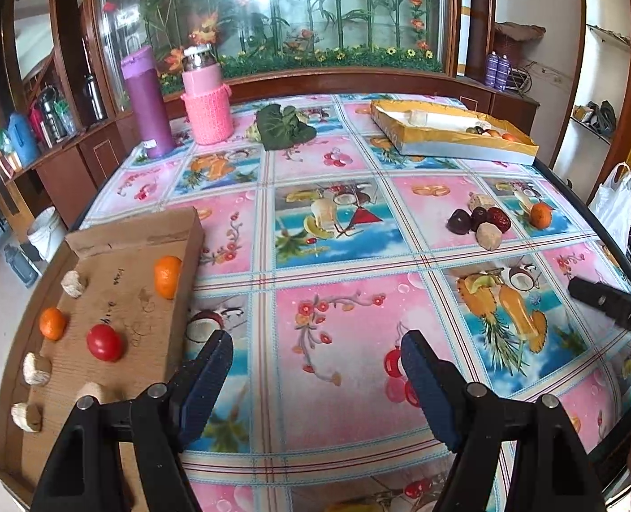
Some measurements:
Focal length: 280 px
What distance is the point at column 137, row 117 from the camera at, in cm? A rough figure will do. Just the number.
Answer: 38
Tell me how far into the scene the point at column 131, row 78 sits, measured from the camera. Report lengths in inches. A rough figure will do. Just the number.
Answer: 13
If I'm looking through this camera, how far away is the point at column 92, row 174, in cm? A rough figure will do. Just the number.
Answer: 106
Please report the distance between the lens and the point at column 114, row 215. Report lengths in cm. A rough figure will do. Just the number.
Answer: 32
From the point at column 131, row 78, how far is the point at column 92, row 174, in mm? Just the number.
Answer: 1147
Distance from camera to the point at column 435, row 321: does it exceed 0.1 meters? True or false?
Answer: true
